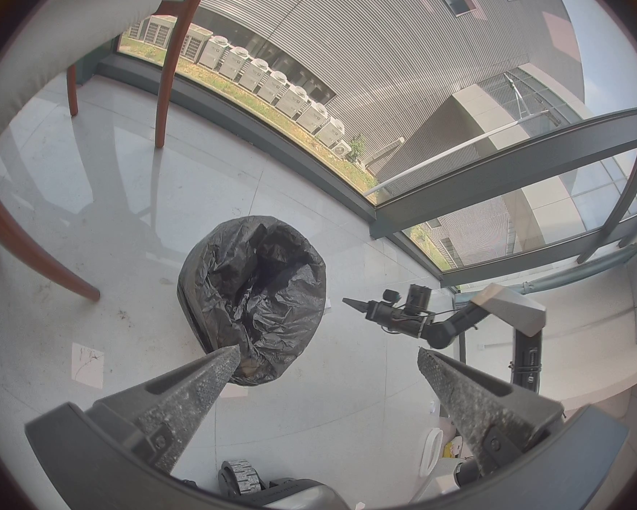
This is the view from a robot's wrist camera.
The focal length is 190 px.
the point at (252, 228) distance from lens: 28.5 cm
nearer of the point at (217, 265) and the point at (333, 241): the point at (217, 265)
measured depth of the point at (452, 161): 67.4 cm
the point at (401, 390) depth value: 88.5 cm
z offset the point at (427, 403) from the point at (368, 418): 43.9 cm
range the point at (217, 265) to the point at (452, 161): 95.7 cm
